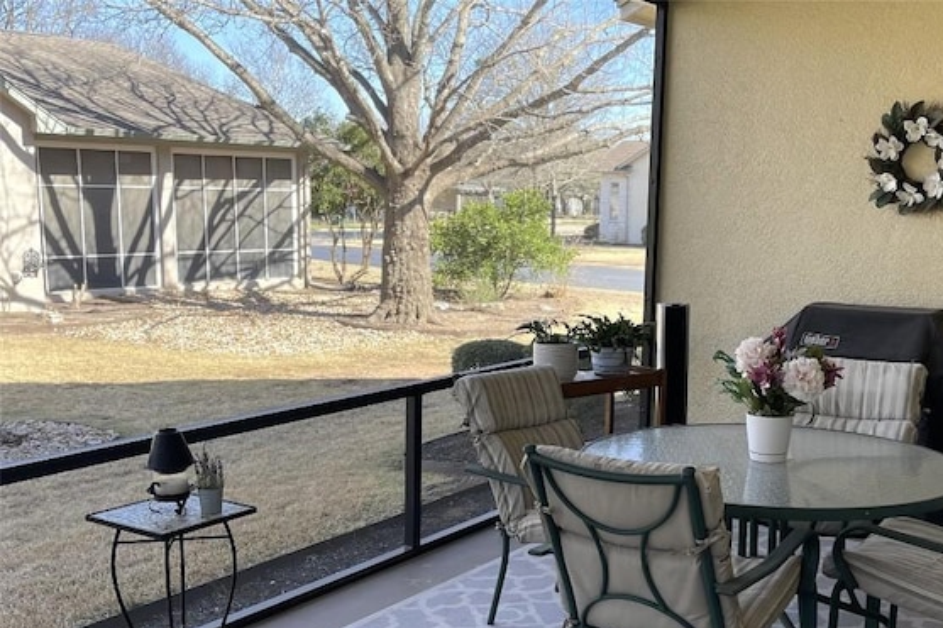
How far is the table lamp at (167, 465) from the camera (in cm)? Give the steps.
Opposite edges: (173, 427), (166, 503)
Real size ~ 22.0 cm
Size in the image = sqrt((173 - 166)**2 + (503 - 427)**2) = 76 px
Focal length ~ 1040 px
Depth = focal length * real size / size in the image = 1040 * 22.0 / 76 = 301.1 cm
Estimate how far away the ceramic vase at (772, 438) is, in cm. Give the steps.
Opposite edges: (768, 416), (768, 463)
Real size ~ 15.3 cm
Size in the image = 463 - 416 = 47 px
Depth = focal length * real size / size in the image = 1040 * 15.3 / 47 = 338.6 cm
